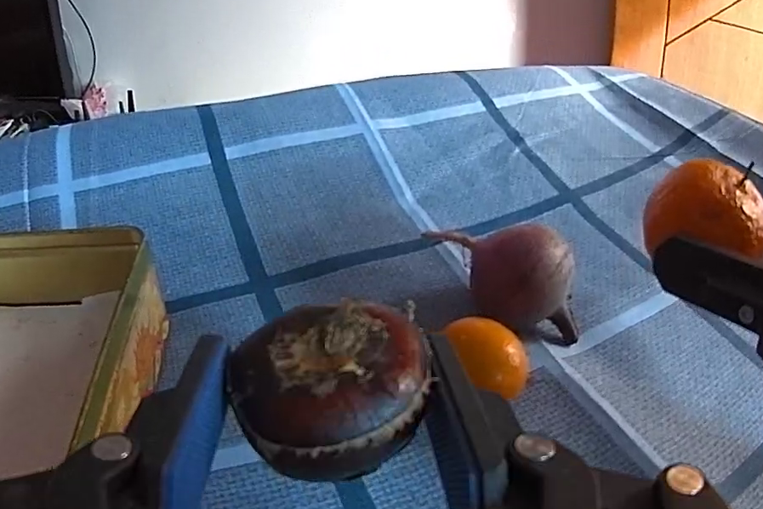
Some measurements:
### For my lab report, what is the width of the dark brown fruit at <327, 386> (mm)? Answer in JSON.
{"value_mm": 40}

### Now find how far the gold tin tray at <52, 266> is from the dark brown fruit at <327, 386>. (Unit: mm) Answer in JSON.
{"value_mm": 207}

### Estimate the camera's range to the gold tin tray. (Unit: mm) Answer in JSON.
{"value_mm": 244}

